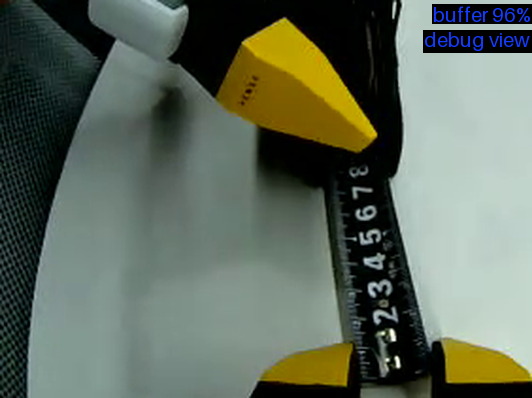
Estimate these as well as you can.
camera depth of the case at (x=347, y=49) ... 12.7 centimetres
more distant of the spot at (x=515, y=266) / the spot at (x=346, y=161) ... the spot at (x=346, y=161)
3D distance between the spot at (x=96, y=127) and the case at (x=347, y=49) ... 19.0 centimetres
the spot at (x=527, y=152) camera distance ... 14.2 centimetres
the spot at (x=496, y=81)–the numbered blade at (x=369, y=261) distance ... 11.7 centimetres
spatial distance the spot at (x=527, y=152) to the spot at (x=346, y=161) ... 7.9 centimetres
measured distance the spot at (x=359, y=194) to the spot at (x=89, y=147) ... 18.2 centimetres
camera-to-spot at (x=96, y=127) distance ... 25.1 centimetres
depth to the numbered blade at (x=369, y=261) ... 12.9 centimetres
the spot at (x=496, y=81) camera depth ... 16.6 centimetres
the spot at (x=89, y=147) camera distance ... 24.2 centimetres
